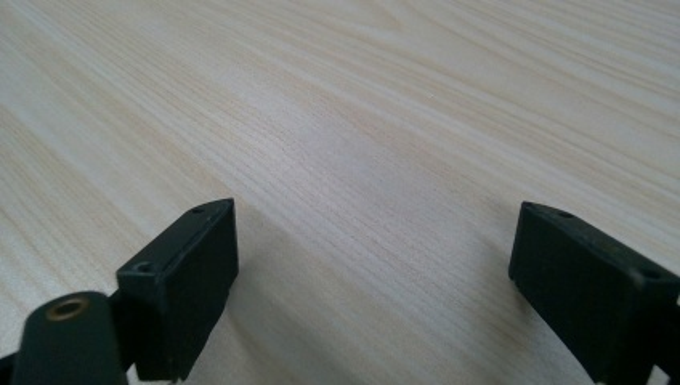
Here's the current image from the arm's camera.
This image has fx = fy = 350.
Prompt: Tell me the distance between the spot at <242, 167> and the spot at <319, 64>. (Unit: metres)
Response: 0.056 metres.

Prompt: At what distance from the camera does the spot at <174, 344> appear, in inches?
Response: 2.4 inches.

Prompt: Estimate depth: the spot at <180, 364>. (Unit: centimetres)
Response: 6.3 centimetres.

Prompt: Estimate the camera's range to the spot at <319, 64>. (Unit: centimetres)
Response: 14.5 centimetres.

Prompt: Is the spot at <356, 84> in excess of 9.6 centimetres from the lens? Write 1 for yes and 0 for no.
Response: 1

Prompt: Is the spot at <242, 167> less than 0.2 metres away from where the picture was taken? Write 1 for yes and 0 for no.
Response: 1

